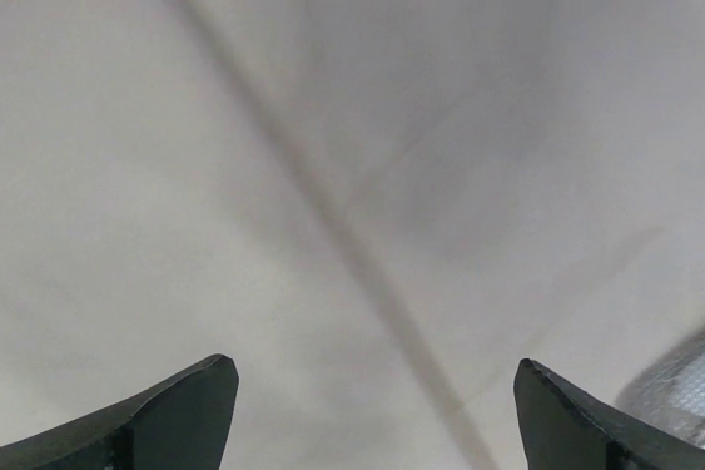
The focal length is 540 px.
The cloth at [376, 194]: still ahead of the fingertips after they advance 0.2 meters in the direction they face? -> Nope.
